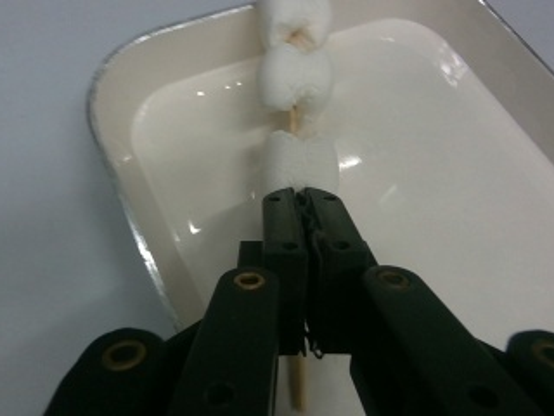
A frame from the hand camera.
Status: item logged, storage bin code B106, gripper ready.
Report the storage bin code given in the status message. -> The storage bin code is B106.
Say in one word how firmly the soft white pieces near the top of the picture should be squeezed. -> Gently
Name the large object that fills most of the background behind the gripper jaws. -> A shallow white tray
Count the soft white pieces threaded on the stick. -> Three pieces
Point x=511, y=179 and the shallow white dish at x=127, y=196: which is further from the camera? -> point x=511, y=179
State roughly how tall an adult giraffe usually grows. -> An adult giraffe usually grows to about 4.5 to 5.5 metres tall.
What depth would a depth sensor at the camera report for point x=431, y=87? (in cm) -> 14.9 centimetres
